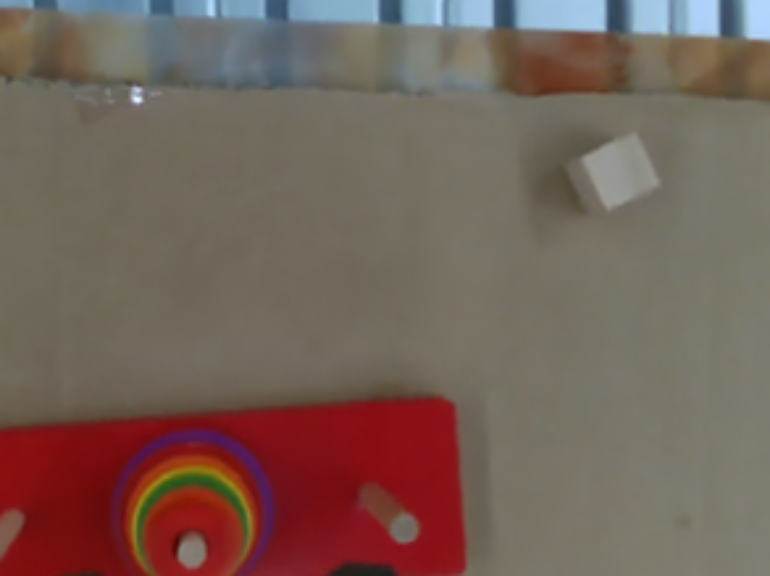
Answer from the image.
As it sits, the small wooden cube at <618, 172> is 24 millimetres tall.
